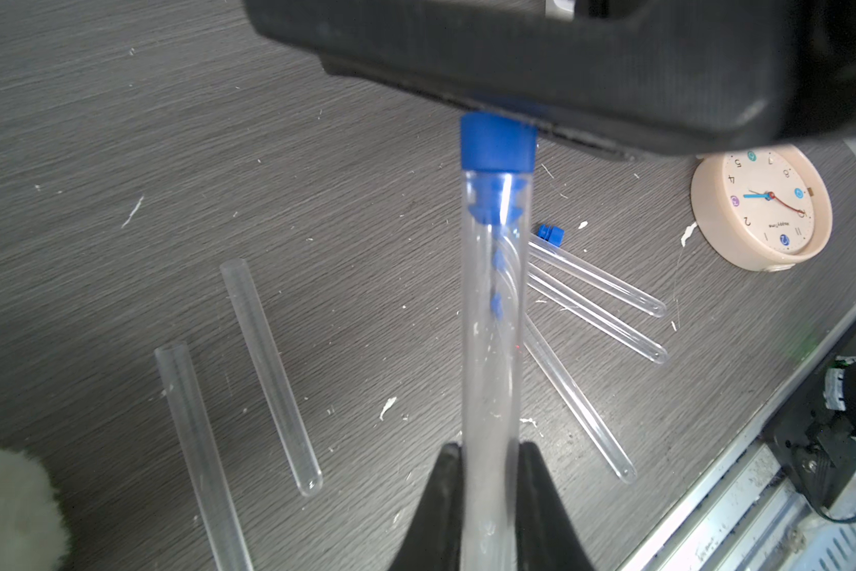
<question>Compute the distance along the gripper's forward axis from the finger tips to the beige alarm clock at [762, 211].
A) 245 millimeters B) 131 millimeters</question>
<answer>A</answer>
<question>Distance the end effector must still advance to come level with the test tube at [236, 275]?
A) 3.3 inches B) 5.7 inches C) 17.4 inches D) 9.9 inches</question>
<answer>B</answer>
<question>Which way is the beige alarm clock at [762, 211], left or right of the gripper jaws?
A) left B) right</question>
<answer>B</answer>
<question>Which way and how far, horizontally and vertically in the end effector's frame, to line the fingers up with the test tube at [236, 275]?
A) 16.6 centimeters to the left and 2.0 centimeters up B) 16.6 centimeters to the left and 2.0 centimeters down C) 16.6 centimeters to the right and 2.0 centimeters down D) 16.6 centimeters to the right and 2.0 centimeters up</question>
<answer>B</answer>
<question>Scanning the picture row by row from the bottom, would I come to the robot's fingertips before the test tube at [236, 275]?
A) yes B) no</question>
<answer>A</answer>
